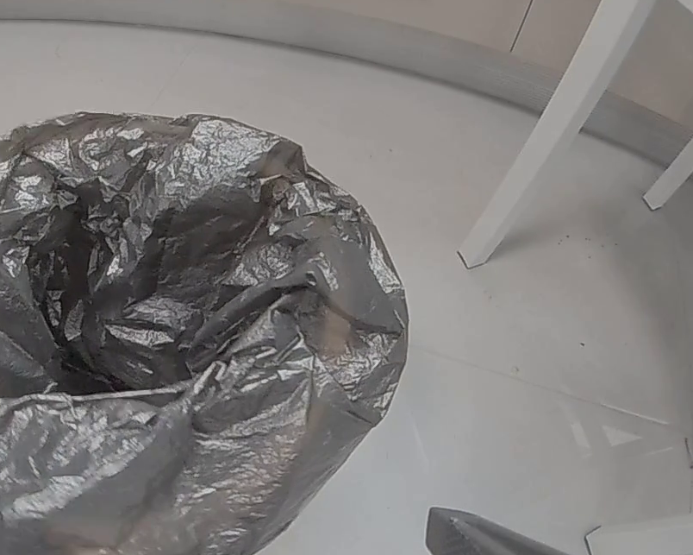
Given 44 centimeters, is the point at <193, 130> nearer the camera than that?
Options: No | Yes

Yes

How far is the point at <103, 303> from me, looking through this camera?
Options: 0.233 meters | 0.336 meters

0.233 meters

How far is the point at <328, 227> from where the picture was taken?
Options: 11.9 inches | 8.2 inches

8.2 inches

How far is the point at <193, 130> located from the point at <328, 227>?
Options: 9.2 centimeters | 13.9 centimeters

9.2 centimeters

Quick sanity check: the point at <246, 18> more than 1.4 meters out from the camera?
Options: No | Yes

No

